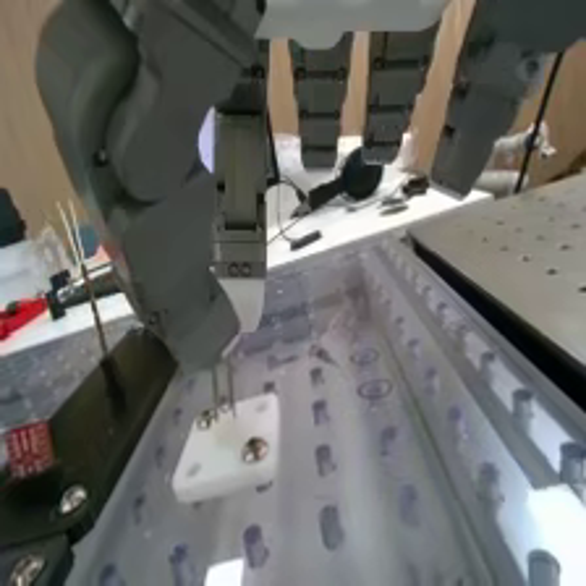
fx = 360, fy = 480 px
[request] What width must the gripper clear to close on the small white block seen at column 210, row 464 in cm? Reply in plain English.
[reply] It measures about 2.8 centimetres.
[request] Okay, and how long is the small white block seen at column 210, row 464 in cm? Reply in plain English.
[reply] It's about 4.1 centimetres long.
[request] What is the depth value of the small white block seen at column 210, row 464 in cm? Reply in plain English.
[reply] The camera is 13.7 centimetres from the small white block seen at column 210, row 464.
